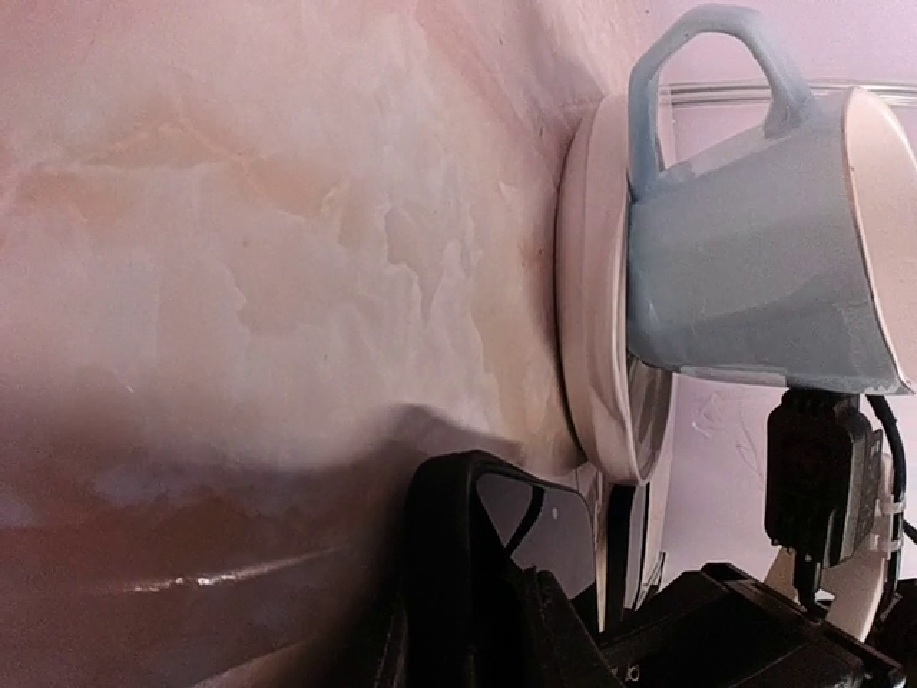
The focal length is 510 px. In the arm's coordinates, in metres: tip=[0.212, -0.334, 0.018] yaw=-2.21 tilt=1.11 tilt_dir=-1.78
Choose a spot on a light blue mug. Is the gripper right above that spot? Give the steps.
Light blue mug: at (771, 244)
Spot straight below the gripper: (409, 579)
Offset right in the image ≈ 0.071 m
Offset up in the image ≈ 0.075 m
Image right, in the arm's axes = (cos(yaw), sin(yaw)) = (cos(-2.21), sin(-2.21)) = (-0.597, -0.803)
Image up, in the arm's axes = (-sin(yaw), cos(yaw)) = (0.803, -0.597)
Move = offset right · image right + offset up · image up = 0.071 · (-0.597, -0.803) + 0.075 · (0.803, -0.597) = (0.018, -0.102) m
Goal = tip + move = (0.212, -0.334) + (0.018, -0.102) = (0.230, -0.436) m
Length of the move = √(0.018² + (-0.102)²) = 0.104 m
Lined up (within 0.02 m)? 0.104 ≥ 0.02, so no
